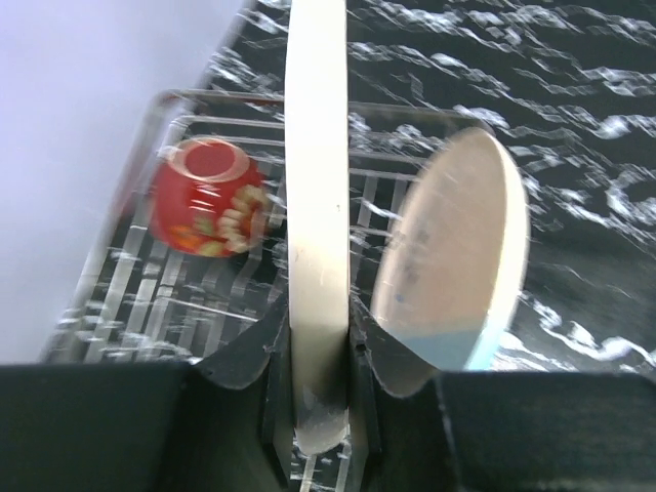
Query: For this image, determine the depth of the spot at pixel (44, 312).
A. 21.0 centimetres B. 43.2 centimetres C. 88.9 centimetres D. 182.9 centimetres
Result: B
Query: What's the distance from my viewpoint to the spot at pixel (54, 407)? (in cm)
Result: 3.1 centimetres
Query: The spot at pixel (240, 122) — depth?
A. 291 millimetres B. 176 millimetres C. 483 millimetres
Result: C
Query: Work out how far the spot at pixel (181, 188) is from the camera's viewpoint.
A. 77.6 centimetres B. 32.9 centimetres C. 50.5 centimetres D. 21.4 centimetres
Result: B
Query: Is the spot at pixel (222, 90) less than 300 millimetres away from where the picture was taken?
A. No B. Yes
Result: A
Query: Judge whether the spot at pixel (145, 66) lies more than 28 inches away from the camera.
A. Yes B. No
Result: B
